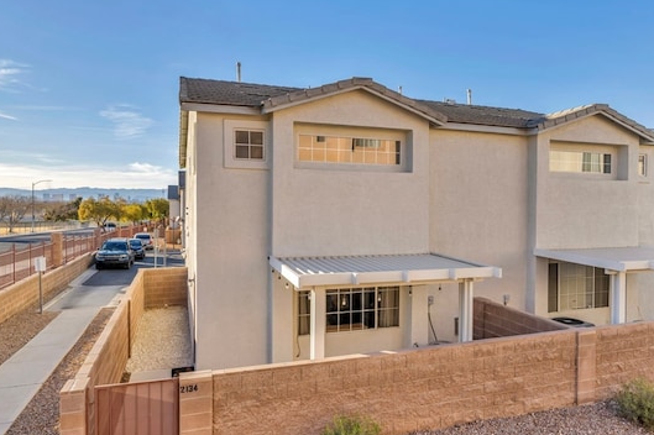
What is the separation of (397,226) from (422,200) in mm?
1016

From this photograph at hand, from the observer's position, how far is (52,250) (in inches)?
849

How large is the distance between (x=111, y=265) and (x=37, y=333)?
49.2ft

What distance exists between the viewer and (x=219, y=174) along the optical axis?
943 cm

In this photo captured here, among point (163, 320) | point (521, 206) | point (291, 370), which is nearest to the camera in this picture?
point (291, 370)

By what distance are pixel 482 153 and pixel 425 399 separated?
7792 mm

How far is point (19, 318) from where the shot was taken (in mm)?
14474

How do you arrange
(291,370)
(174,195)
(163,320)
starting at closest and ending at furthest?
1. (291,370)
2. (163,320)
3. (174,195)

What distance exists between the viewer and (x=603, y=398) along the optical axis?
8.12 m

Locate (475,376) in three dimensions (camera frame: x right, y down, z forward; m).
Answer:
(2.71, 2.89, 7.24)

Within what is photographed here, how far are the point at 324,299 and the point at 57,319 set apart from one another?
37.0ft

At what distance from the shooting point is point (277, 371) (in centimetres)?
622

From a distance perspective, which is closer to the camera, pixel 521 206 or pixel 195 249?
pixel 195 249

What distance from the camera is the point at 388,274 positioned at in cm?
819

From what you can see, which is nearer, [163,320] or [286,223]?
[286,223]

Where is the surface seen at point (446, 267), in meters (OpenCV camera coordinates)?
(2.72, 1.13, 8.98)

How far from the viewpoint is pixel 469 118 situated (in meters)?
11.9

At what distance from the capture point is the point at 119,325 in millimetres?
9936

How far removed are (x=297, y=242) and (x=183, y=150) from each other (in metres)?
10.9

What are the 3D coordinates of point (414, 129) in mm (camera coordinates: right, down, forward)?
(2387, -2403, 10725)

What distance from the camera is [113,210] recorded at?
6396 cm

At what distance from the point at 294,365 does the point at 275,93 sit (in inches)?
311
